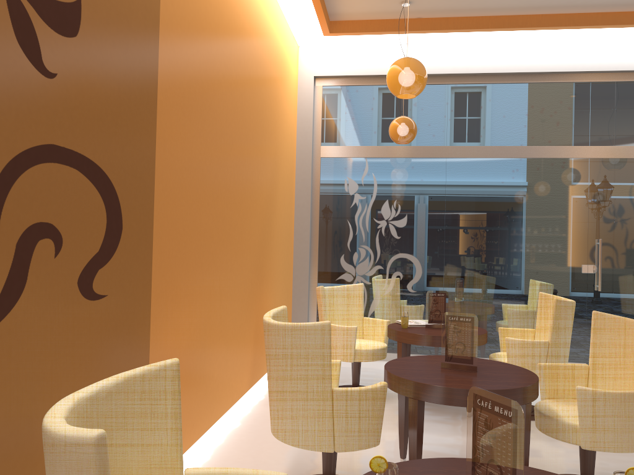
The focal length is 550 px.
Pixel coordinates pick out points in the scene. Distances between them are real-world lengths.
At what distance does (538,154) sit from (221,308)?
442cm

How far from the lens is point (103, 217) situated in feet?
7.73

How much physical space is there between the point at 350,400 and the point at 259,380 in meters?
2.61

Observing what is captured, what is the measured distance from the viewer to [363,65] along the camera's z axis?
6738mm

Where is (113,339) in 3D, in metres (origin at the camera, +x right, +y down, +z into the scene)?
(-0.91, 0.46, 2.46)

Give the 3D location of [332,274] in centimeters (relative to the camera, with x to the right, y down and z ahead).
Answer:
(20, 47, 683)

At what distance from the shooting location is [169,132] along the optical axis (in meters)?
3.02

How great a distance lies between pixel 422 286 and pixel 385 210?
1.03 metres

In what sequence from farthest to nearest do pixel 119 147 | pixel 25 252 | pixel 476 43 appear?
pixel 476 43, pixel 119 147, pixel 25 252

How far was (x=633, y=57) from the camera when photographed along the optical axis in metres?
6.31

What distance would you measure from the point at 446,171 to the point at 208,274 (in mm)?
3884

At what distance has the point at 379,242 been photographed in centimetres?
676

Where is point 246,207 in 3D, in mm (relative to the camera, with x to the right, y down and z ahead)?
(-594, -252, 4603)

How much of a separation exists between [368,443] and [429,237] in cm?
415

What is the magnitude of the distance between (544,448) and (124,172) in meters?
3.34

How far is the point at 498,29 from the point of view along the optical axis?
6.12 meters

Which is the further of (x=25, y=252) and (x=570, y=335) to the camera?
(x=570, y=335)

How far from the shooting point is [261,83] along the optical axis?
16.5 feet

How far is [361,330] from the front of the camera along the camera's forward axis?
18.2ft

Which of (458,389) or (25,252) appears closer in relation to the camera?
(25,252)

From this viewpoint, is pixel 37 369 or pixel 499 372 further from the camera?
pixel 499 372

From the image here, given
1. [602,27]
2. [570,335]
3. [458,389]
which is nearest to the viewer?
[458,389]

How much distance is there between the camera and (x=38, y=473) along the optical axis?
1.96 metres
